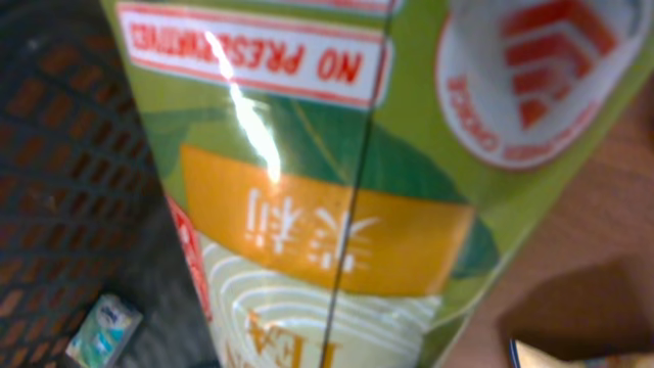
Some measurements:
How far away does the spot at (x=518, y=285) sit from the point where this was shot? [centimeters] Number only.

40.5

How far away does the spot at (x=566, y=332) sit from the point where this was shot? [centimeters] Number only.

39.1

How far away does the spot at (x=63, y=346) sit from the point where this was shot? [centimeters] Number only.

40.0

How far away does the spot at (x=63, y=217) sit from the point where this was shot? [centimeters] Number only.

32.1

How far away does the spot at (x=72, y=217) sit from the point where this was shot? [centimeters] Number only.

33.0

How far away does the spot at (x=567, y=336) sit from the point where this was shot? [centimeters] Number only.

39.1

